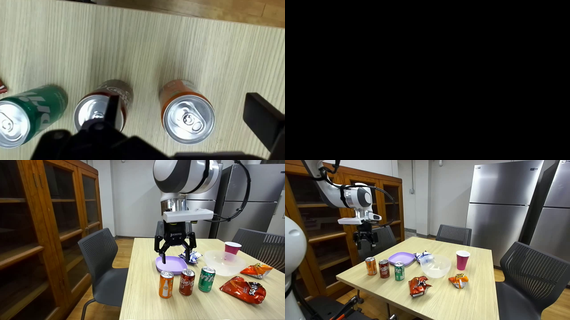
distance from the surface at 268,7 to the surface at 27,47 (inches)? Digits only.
40.4
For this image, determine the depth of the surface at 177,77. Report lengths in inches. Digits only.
13.5
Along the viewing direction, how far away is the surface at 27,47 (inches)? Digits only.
13.6
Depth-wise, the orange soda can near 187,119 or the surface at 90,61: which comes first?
orange soda can near 187,119
